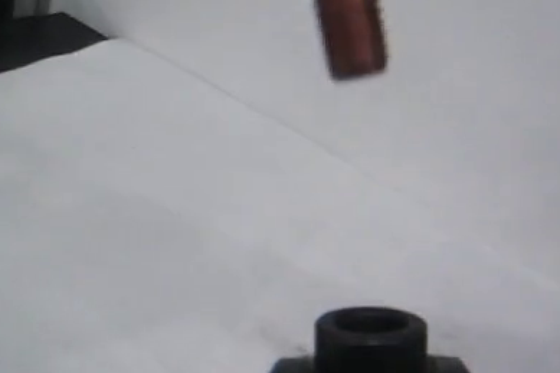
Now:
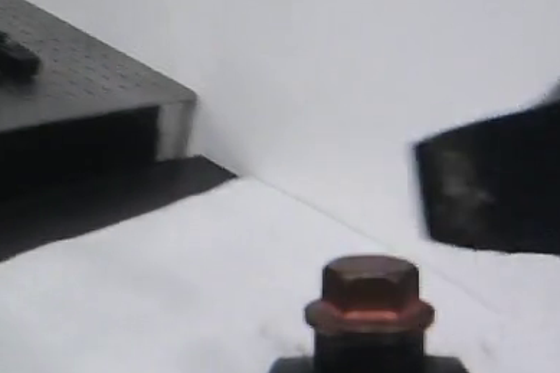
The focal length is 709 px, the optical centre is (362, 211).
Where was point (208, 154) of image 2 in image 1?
[71, 12]
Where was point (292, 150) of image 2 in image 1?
[169, 11]
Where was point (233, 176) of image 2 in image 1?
[101, 37]
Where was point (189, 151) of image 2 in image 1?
[50, 8]
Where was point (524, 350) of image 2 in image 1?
[405, 220]
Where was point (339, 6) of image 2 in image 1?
out of view
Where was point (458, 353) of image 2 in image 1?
[341, 222]
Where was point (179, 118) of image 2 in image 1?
out of view
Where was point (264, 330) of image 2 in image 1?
[139, 197]
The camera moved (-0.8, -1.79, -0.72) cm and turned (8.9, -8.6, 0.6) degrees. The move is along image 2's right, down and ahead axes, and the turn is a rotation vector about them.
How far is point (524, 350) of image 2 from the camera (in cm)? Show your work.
Same point in image 1: (405, 220)
Lens distortion: small
With the camera's turn undone = (405, 220) rotated by (-8.9, 8.6, -0.6) degrees = (516, 332)
Disparity in y = 332 − 350 = -18 px
Pixels from centre = 332 − 211 = 121 px
Depth = (focal length × move down − pixels from centre × move ahead) / disparity = (709 × (-1.79) − 121 × (-0.72)) / (-18) = (-1269.11 − (-87.12)) / (-18) = -1181.99 / (-18) = 65.7 cm
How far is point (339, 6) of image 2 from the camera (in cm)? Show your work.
Same point in image 1: out of view, so can't triangulate
Depth ≈ 68.1 cm
